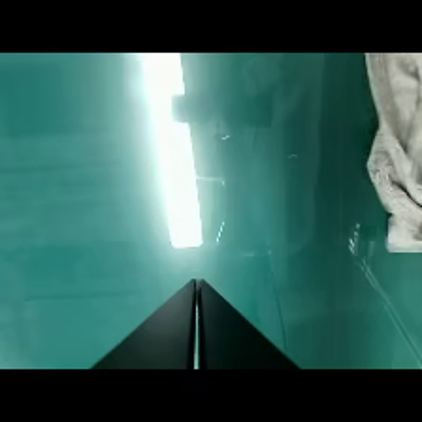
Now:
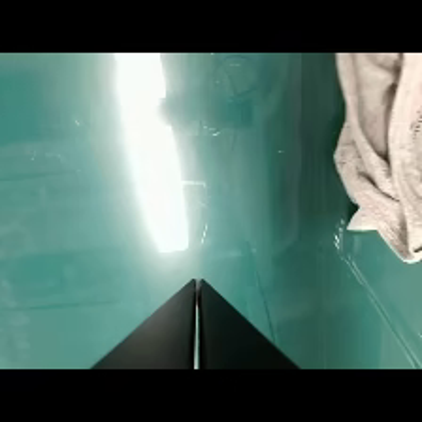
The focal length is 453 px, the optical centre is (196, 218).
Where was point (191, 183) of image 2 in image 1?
[209, 180]
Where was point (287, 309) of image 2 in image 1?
[298, 311]
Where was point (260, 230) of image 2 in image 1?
[275, 231]
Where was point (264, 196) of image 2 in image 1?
[280, 198]
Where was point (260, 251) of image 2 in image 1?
[274, 252]
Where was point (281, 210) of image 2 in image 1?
[297, 211]
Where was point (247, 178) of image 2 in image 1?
[264, 178]
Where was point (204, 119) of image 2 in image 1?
[222, 118]
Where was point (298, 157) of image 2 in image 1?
[317, 159]
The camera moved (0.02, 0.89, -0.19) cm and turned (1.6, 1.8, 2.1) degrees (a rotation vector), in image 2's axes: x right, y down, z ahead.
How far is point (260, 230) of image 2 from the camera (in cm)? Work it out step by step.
Match in image 1: (275, 231)
Lens distortion: small
Without the rotation = (275, 231) rotated by (-1.6, -1.8, -2.1) degrees = (261, 241)
Shift in y = 241 − 230 = 11 px
Pixels from centre = 241 − 218 = 23 px
Depth = (focal length × move down − pixels from centre × move ahead) / shift = (453 × 0.89 − 23 × (-0.19)) / 11 = (403.17 − (-4.37)) / 11 = 407.54 / 11 = 37.0 cm
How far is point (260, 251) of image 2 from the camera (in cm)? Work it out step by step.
Match in image 1: (274, 252)
Lens distortion: small
Without the rotation = (274, 252) rotated by (-1.6, -1.8, -2.1) degrees = (261, 262)
Shift in y = 262 − 251 = 11 px
Pixels from centre = 262 − 218 = 44 px
Depth = (focal length × move down − pixels from centre × move ahead) / shift = (453 × 0.89 − 44 × (-0.19)) / 11 = (403.17 − (-8.36)) / 11 = 411.53 / 11 = 37.4 cm
